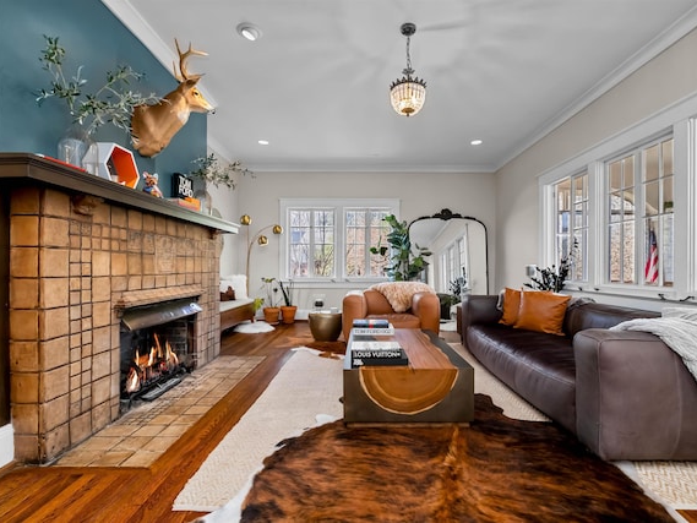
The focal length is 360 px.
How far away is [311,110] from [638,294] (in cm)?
370

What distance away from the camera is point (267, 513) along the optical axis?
1.30 metres

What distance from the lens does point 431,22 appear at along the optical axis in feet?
8.37

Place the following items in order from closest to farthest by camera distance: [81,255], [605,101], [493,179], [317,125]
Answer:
[81,255] → [605,101] → [317,125] → [493,179]

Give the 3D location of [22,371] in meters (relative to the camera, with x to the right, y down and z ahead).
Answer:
(-1.47, 0.50, 1.71)

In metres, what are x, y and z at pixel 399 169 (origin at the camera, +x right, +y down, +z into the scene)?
(0.92, -1.61, 6.23)

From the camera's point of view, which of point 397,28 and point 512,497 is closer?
point 512,497

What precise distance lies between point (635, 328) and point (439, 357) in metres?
1.00

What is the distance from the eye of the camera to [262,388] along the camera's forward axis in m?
2.70

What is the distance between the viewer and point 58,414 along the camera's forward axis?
1.78 metres

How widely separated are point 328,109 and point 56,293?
3154mm

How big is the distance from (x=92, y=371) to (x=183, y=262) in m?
1.16

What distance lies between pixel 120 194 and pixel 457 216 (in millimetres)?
5243

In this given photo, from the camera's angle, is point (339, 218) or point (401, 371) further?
point (339, 218)

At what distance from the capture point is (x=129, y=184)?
239 centimetres

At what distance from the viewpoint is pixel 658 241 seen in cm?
291

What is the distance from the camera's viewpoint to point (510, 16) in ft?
8.11

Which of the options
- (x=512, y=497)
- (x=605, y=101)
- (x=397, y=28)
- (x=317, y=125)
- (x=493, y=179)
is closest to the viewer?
(x=512, y=497)

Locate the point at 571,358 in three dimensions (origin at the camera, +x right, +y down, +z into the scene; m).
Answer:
(1.35, 0.59, 2.10)

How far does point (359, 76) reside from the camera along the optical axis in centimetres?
331

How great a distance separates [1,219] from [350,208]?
4964 millimetres

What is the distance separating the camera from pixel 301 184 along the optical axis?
20.7 feet

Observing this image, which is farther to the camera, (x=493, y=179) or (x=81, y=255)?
(x=493, y=179)
